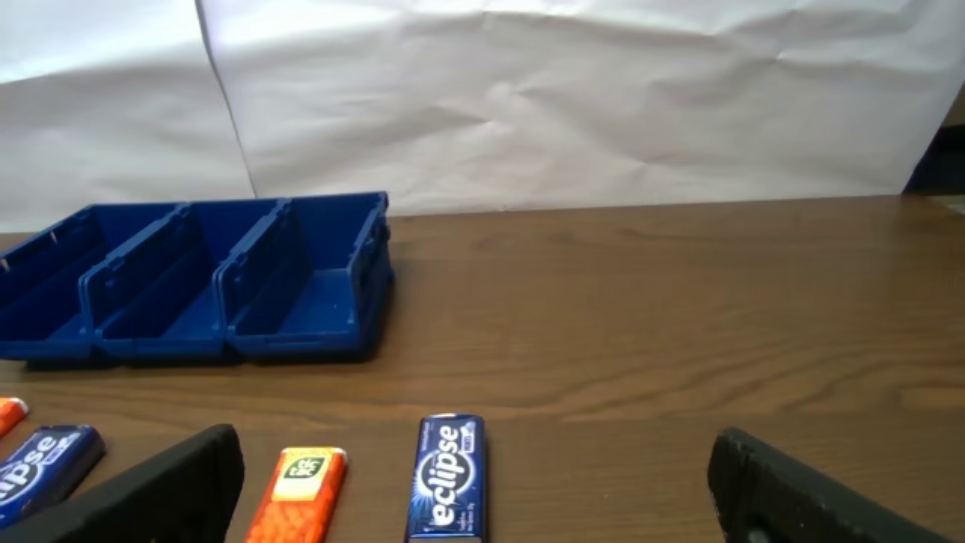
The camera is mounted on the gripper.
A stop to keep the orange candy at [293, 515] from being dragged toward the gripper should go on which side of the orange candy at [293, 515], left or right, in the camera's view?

Right

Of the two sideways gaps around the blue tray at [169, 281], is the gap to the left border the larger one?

No

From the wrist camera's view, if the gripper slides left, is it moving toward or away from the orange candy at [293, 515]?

Toward

